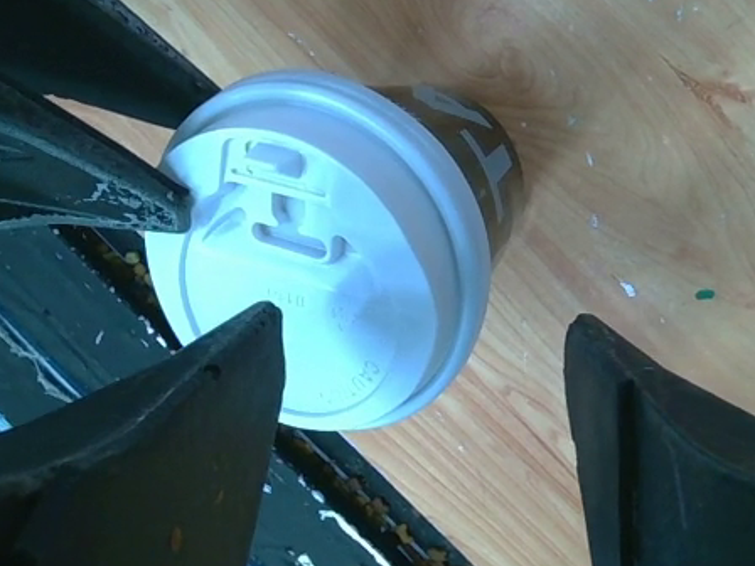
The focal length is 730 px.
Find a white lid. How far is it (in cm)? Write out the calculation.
Position in the image: (336, 233)
Edge pixels: (178, 132), (463, 364)
Size in the image = sqrt((463 - 178)^2 + (364 - 132)^2) = 367 px
Real size ≈ 8.1 cm
Distance from the camera = focal length * real size / size in the image = 730 * 8.1 / 367 = 16.1 cm
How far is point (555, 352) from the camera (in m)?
0.266
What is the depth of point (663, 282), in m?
0.245
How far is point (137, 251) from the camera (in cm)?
34.2
